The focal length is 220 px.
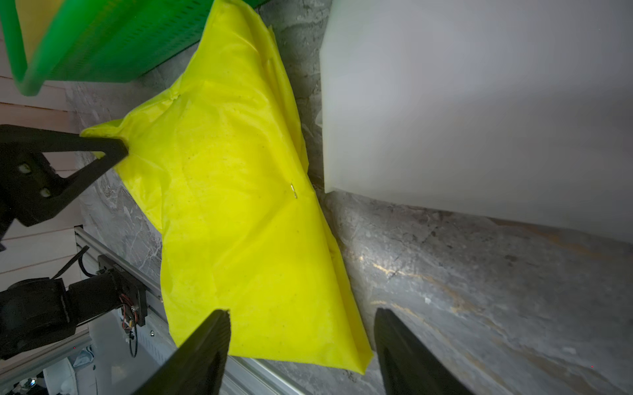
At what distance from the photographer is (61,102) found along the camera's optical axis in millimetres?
516

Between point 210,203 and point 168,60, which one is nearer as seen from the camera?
point 210,203

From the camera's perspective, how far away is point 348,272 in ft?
0.515

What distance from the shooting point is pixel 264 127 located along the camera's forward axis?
0.442 feet

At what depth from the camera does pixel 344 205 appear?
0.153 meters

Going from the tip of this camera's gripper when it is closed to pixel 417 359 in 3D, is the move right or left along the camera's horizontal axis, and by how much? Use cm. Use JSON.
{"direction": "right", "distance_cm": 3.2}

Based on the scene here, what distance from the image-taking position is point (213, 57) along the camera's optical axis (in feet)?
0.458

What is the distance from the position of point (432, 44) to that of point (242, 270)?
0.522 ft

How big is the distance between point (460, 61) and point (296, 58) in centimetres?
10.7

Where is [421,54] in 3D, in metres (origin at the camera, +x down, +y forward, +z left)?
(-0.056, 0.093, -0.048)

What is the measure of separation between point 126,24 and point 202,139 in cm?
8.9

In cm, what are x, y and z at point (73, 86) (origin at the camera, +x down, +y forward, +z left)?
(-21.9, 47.4, 50.2)

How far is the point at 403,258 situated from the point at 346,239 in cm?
3.8

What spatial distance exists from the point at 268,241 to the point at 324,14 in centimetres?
14.3

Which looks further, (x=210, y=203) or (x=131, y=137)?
(x=131, y=137)

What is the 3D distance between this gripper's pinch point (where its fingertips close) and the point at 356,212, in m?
0.074

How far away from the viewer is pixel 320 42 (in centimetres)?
14.8

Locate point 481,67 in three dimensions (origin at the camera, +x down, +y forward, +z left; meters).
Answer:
(-0.047, 0.087, -0.069)

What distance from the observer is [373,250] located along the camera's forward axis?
5.70 inches

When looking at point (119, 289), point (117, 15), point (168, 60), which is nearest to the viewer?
point (117, 15)

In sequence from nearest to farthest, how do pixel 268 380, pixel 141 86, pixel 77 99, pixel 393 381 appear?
pixel 393 381 → pixel 268 380 → pixel 141 86 → pixel 77 99

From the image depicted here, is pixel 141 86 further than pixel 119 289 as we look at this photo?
No

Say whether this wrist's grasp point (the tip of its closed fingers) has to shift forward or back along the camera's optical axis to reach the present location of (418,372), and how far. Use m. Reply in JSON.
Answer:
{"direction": "back", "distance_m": 0.033}

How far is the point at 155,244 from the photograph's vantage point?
330 mm

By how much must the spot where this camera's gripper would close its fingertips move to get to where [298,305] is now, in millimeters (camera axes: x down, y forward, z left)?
(16, 49, 6)

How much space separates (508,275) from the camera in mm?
109

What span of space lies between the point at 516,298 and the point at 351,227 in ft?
0.291
